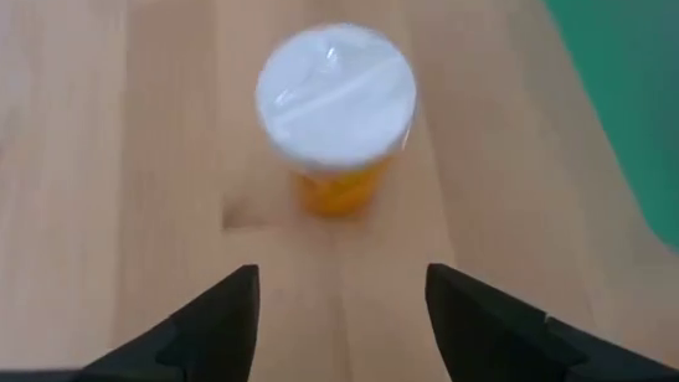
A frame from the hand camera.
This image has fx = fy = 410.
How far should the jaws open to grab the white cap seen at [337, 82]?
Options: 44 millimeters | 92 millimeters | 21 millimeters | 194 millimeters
44 millimeters

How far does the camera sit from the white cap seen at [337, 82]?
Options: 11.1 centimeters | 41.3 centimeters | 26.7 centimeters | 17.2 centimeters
11.1 centimeters

